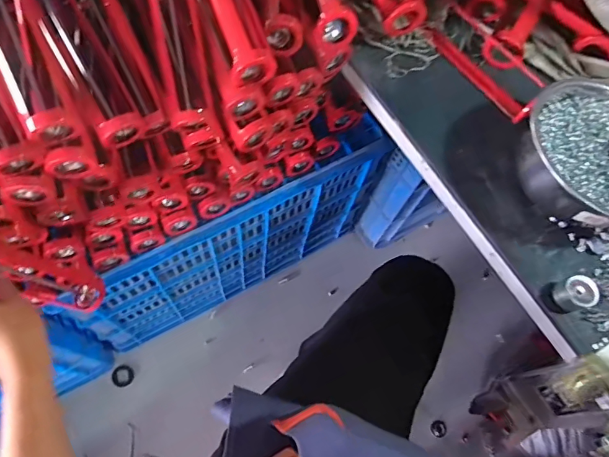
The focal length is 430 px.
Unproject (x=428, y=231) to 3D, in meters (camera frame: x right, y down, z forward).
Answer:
(0.322, 0.010, 1.178)

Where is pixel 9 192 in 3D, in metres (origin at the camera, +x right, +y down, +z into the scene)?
(-0.321, -0.039, 0.444)

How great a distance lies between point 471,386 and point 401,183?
529 mm

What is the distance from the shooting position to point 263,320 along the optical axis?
1037mm

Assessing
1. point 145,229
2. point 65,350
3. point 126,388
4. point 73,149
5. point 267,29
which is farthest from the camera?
point 126,388

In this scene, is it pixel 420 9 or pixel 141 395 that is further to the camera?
pixel 141 395

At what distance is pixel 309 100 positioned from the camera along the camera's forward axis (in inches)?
25.11

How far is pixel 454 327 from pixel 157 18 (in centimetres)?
96.4

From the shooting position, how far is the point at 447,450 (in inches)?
37.56

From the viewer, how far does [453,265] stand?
45.65 inches

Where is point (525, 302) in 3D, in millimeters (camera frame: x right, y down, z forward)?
(261, 89, 538)

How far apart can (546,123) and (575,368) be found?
28.2 centimetres

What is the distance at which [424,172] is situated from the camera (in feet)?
1.990

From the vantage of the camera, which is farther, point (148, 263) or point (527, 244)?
point (148, 263)

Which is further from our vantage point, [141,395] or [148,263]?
[141,395]

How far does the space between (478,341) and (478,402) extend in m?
0.546

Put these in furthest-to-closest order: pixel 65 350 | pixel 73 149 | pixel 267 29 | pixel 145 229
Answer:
pixel 65 350 > pixel 145 229 > pixel 267 29 > pixel 73 149

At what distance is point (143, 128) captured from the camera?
48.5 cm

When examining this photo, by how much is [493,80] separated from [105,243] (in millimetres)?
603

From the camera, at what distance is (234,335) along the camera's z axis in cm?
100.9

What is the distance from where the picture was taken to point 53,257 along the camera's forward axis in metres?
0.565

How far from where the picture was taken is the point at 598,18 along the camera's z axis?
0.595 metres

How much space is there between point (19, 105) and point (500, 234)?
21.43 inches
